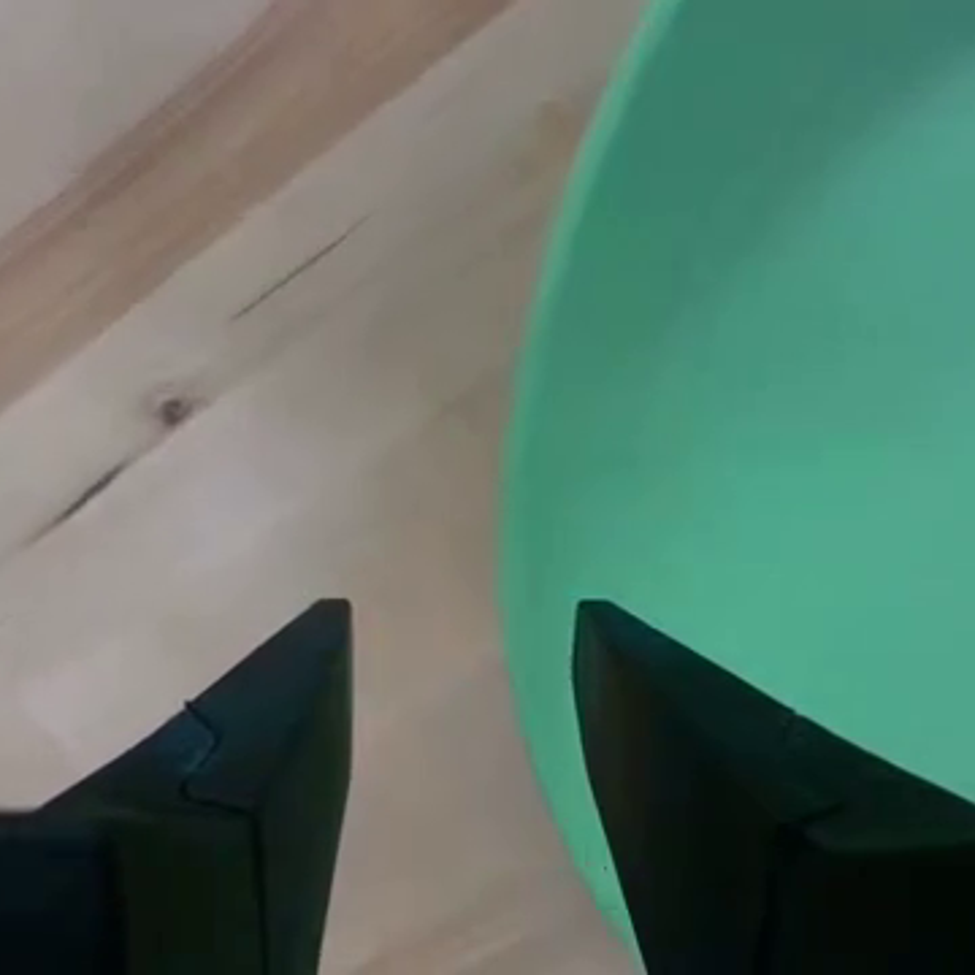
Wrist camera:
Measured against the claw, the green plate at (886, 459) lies right.
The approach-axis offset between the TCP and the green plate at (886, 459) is 3.7 centimeters.
